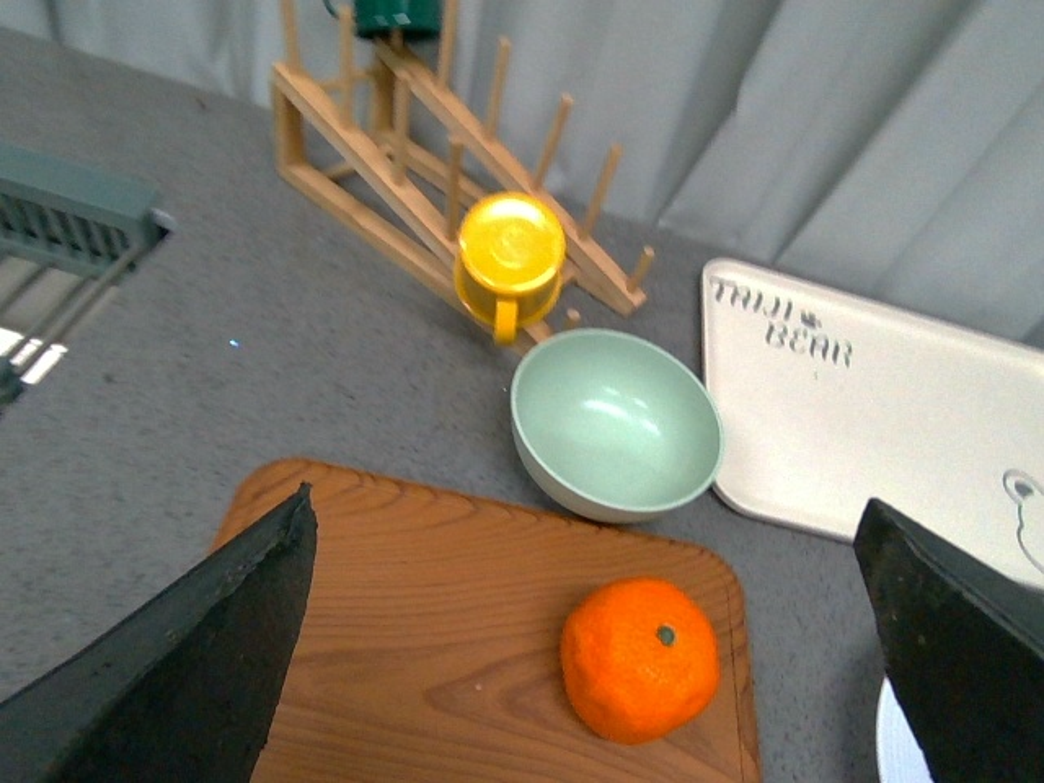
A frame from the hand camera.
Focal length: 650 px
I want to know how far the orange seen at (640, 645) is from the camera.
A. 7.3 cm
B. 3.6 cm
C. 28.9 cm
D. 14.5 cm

C

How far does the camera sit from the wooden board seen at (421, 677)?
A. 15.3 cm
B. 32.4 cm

B

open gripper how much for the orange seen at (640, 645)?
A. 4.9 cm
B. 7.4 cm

B

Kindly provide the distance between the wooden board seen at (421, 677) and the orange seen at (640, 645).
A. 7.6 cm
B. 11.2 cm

B

